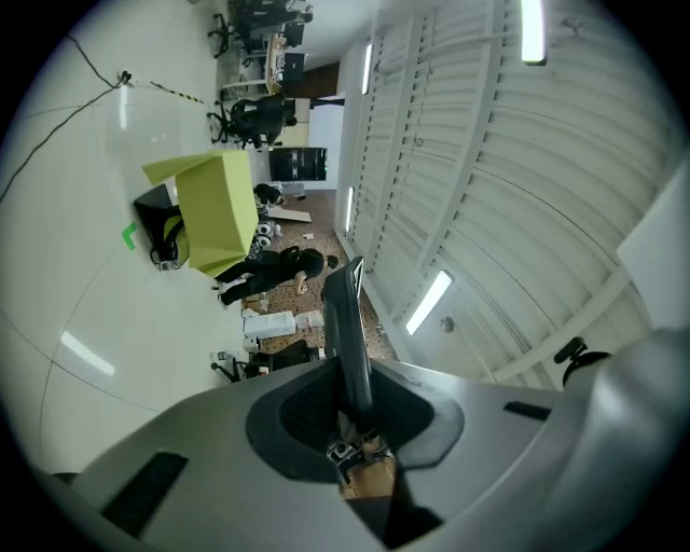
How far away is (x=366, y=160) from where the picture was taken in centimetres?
355.3

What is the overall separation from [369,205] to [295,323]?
317.0 cm

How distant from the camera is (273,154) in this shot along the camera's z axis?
6725 millimetres

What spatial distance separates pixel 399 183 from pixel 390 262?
156.3 centimetres

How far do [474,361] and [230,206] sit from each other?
2.867 metres

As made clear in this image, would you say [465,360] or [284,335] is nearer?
[465,360]

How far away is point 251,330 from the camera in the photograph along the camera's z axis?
2.371 meters

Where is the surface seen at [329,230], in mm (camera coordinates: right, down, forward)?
(-635, -1685, 5596)

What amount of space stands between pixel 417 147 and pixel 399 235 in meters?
1.538

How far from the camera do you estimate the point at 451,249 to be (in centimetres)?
191.9

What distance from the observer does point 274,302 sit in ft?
10.465

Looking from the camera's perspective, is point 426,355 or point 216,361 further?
point 426,355

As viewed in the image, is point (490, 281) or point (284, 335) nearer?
point (490, 281)

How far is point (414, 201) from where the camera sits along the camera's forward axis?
2.385 metres

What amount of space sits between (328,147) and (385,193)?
6593 mm

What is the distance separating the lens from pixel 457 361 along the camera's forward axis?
1.934 meters

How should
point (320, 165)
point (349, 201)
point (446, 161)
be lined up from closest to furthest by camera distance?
point (446, 161) → point (349, 201) → point (320, 165)

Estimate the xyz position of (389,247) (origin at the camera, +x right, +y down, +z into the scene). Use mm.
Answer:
(886, -641, 3331)

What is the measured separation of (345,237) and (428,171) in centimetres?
361.3

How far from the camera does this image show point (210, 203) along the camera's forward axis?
67.5 centimetres

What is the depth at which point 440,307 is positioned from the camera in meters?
2.212

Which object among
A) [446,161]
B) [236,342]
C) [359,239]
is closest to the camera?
[446,161]

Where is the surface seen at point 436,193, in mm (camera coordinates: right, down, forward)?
(1228, -1173, 1958)
